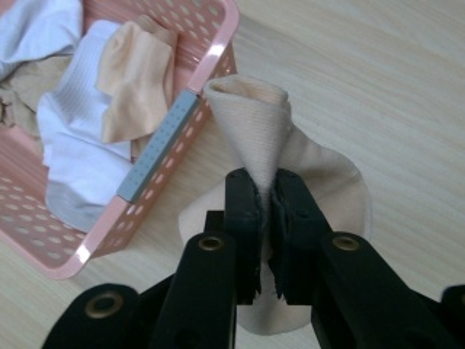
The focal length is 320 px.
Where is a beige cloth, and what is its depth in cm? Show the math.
Pixel: (137, 63)
Opposite edges: (98, 82), (171, 89)
Size in the image = √((171 − 98)² + (89 − 82)²) = 73 px
Physical size ≈ 6.0 cm
Distance from the camera = focal length × physical size ÷ size in the image = 320 × 6.0 ÷ 73 = 26.3 cm
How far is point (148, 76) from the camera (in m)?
0.254
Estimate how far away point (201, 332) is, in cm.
4.9
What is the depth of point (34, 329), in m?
0.276
